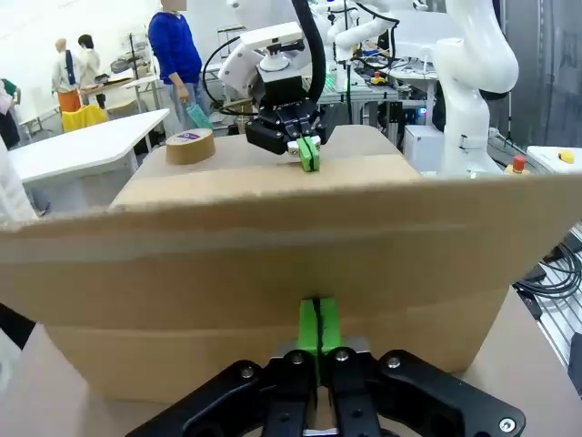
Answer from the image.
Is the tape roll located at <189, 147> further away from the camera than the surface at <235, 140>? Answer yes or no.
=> no
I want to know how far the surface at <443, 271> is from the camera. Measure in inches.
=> 6.0 in
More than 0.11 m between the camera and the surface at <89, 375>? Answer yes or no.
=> yes
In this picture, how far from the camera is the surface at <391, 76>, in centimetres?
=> 205.0 cm
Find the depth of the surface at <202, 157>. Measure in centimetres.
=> 72.1 cm
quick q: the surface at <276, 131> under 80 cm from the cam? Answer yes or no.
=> yes
